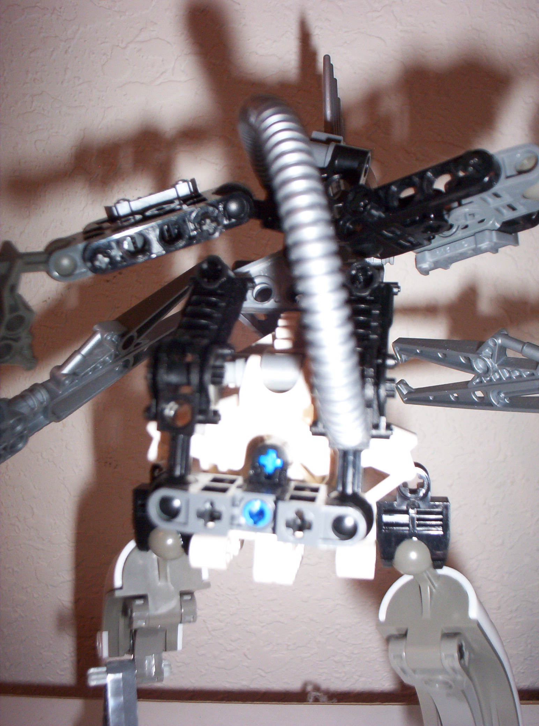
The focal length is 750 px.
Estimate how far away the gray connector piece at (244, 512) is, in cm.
14.2
